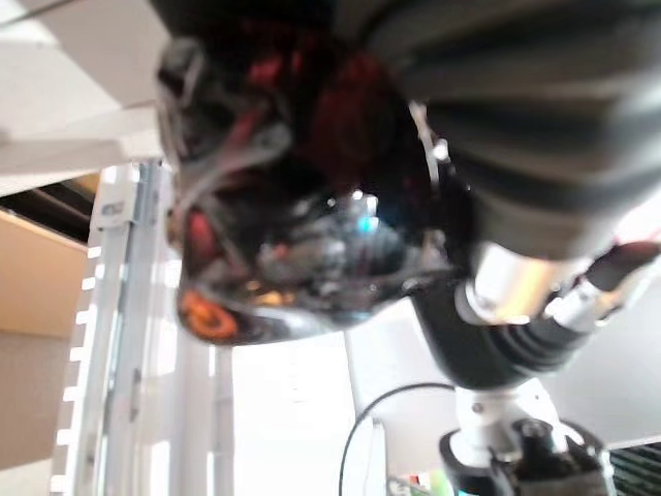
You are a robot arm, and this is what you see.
> Which is further off, the spot at pixel 526,172 or the spot at pixel 82,35?
The spot at pixel 82,35.
> Which is further off, the spot at pixel 498,292 or the spot at pixel 518,221?
The spot at pixel 498,292.
> Tell me the distance from the viewpoint to the spot at pixel 366,309. A rough figure will do. Don't use digits.
Nine centimetres.
> So how far away from us is the spot at pixel 189,228 in this picture? A rough figure will do. Don't use digits.
Eight centimetres.
> camera to the spot at pixel 265,256 distance pls
A rough figure will do. Don't use digits.
Eight centimetres.
